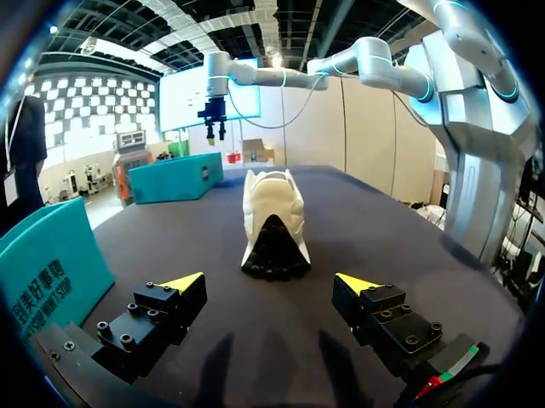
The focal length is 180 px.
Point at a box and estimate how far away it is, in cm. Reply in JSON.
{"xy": [180, 178], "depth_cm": 54.5}
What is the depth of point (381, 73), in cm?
35.7
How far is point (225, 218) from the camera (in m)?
0.411
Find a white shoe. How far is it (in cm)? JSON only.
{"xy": [273, 204], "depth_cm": 19.8}
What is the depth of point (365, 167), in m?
2.197
